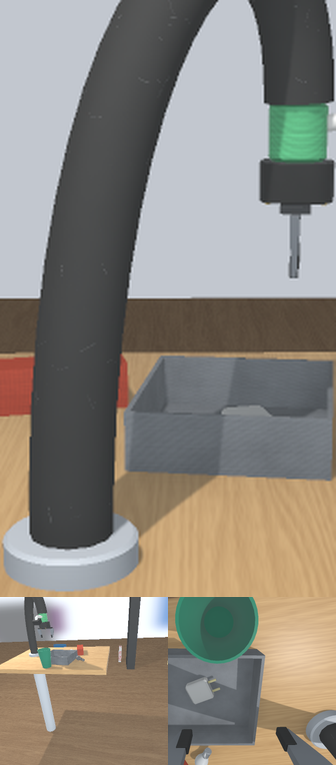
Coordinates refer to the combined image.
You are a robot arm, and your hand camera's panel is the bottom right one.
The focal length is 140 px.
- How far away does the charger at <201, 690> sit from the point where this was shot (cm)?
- Close to 23.6 cm.
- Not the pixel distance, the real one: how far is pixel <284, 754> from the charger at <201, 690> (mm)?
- Just about 266 mm.
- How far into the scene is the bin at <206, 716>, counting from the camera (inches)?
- The bin at <206, 716> sits about 11.2 in away.
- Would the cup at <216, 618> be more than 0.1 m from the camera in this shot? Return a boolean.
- True
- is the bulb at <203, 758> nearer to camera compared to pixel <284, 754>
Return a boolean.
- True
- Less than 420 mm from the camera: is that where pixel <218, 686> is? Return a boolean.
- True
